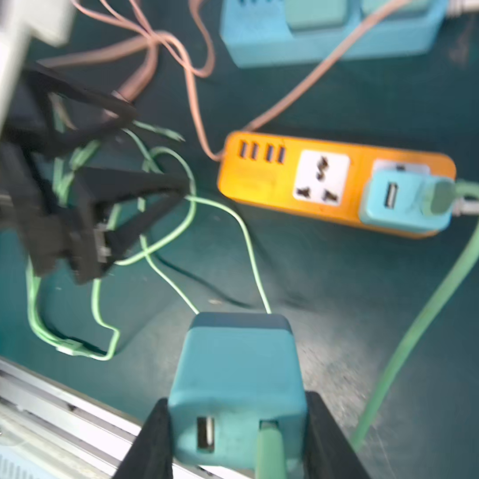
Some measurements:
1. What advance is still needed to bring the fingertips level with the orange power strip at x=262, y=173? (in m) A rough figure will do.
About 0.17 m, forward only.
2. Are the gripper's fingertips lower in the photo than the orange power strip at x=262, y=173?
Yes.
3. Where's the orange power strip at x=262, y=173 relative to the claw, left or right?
I'd say right.
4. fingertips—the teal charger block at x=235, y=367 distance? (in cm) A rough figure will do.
roughly 2 cm
